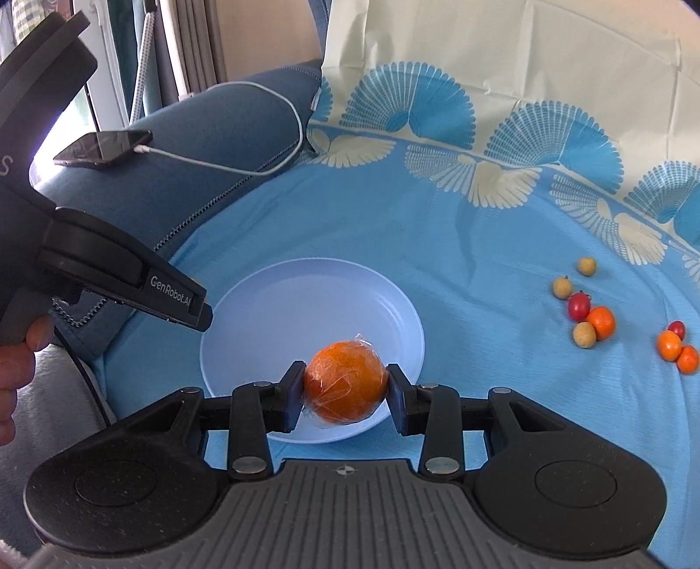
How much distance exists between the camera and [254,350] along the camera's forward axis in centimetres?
28.8

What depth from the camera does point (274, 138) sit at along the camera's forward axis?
498mm

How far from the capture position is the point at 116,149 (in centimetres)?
27.8

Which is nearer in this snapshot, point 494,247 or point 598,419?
point 598,419

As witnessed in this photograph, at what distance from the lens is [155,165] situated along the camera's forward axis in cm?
31.8

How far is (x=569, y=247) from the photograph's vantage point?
38.8cm

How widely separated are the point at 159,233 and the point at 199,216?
7.2 cm

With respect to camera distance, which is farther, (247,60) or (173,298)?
(247,60)

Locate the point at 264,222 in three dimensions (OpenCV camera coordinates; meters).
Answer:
(-0.113, -0.097, 0.432)

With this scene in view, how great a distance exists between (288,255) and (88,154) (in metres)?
0.292

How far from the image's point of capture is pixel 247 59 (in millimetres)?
787

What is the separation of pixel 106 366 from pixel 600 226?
0.721 metres

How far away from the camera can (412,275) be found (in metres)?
0.362

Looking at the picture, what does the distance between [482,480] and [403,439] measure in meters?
0.199

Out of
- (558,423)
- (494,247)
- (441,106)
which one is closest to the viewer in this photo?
(558,423)

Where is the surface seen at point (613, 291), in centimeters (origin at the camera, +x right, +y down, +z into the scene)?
(35.3, -0.3, 32.9)

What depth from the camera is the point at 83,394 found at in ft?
0.736

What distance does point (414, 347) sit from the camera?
0.899ft

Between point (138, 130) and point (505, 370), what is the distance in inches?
19.34

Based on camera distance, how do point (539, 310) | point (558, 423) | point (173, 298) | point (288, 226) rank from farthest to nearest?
point (288, 226) → point (539, 310) → point (173, 298) → point (558, 423)

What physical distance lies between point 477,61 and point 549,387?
1.757 feet

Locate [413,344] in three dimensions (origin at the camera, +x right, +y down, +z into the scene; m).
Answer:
(0.057, 0.043, 0.278)

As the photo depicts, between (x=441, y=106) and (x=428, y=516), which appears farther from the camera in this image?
(x=441, y=106)
